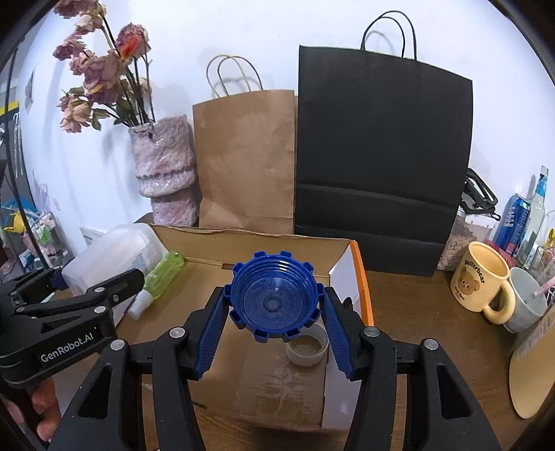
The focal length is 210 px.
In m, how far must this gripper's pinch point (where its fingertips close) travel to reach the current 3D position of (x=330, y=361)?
0.119

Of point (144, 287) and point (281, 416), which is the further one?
point (144, 287)

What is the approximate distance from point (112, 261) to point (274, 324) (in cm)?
12.5

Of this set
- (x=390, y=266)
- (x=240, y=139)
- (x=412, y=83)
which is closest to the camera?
(x=412, y=83)

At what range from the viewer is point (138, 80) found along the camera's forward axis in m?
0.222

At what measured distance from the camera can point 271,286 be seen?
115mm

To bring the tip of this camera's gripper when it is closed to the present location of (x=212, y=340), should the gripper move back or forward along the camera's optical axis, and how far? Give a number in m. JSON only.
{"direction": "back", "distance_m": 0.050}

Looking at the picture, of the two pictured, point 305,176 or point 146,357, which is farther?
point 305,176

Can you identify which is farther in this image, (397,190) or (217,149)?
(217,149)

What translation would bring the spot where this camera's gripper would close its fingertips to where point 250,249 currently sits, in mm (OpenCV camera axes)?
(-35, -16, 173)

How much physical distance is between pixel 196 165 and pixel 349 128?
30.2 cm

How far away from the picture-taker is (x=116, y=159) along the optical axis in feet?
1.631

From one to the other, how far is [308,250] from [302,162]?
11.9 cm

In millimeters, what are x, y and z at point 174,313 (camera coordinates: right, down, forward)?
(-132, 104, 246)

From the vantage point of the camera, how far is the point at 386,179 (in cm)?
24.7

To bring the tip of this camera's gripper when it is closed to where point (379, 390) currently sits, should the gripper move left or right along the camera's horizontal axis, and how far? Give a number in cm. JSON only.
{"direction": "right", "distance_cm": 2.8}

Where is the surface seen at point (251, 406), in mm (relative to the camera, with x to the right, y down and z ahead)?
(-21, 161, 152)

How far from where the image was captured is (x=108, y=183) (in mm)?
558

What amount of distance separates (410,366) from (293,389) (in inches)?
6.05

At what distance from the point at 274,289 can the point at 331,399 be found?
0.430ft

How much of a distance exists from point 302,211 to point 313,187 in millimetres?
40

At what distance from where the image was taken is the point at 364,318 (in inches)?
6.46

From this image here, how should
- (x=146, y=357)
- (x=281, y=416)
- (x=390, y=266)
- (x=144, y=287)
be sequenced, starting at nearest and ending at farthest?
(x=146, y=357) → (x=281, y=416) → (x=144, y=287) → (x=390, y=266)

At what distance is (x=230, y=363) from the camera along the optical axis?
0.633 ft

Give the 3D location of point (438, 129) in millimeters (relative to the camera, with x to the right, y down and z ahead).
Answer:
(211, -136, 187)

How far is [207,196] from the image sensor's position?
41.1 cm

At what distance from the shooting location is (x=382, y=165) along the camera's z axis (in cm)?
24.0
